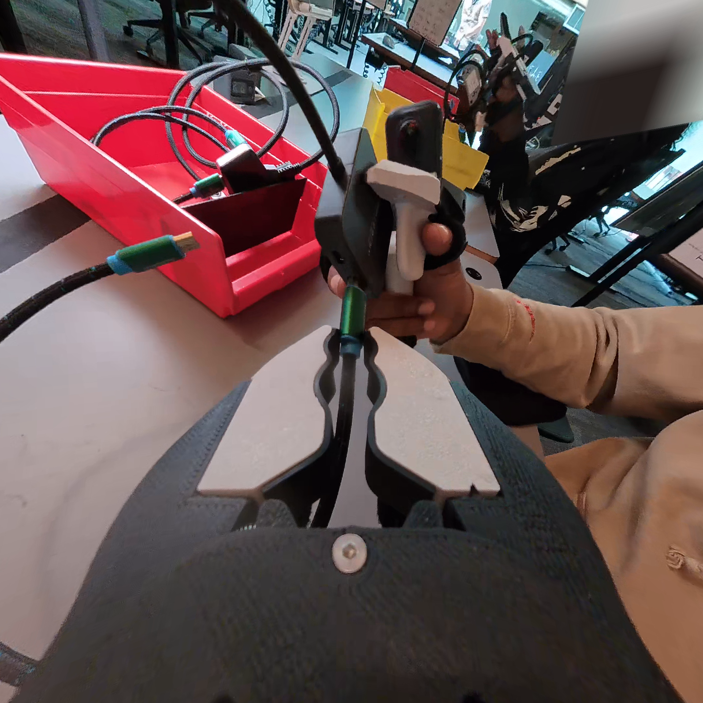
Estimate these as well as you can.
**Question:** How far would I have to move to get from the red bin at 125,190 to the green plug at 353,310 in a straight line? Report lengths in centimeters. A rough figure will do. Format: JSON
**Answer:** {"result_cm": 25}

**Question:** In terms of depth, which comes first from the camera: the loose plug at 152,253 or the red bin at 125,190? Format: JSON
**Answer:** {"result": "loose plug"}

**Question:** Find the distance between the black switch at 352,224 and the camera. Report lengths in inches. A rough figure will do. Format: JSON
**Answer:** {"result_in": 5}

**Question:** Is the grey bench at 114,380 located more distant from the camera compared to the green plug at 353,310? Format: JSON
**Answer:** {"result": true}

